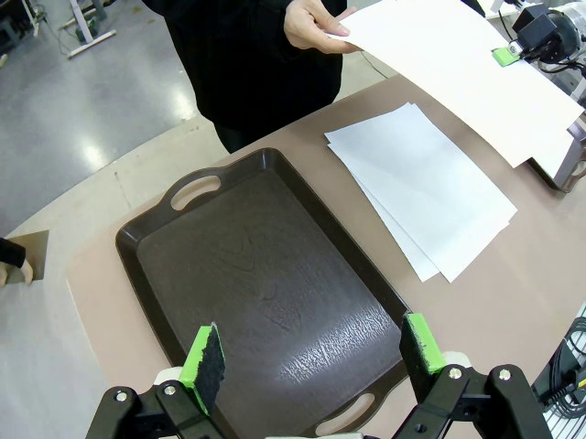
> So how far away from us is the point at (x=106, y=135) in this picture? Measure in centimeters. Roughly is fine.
It's 168 centimeters away.
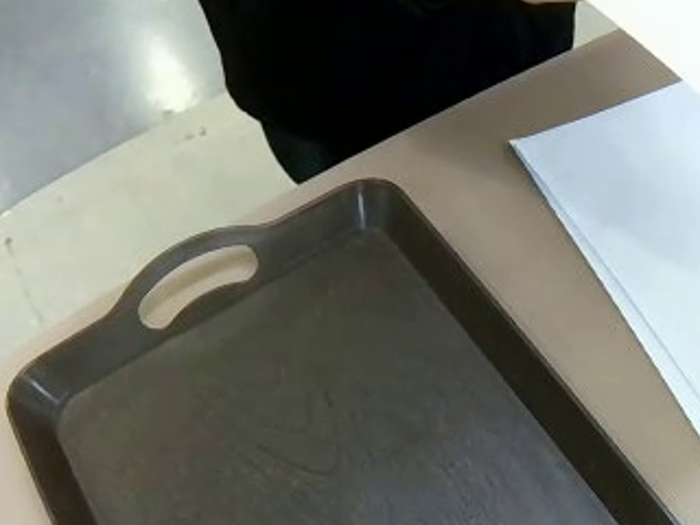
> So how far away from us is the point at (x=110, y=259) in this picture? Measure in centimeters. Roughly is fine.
It's 161 centimeters away.
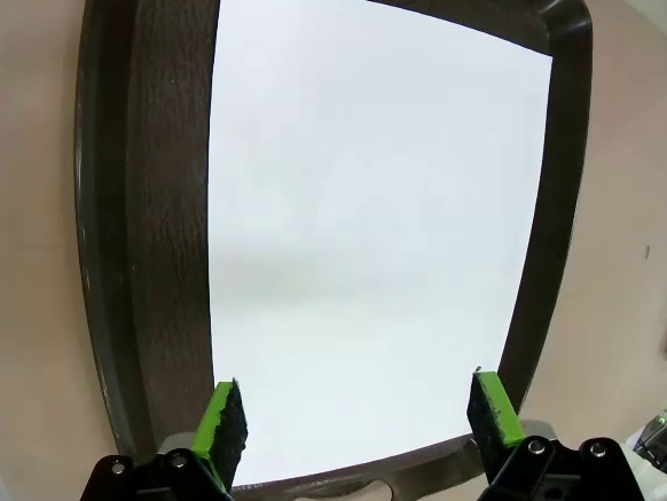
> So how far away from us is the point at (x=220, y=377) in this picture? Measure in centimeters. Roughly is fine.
It's 22 centimeters away.
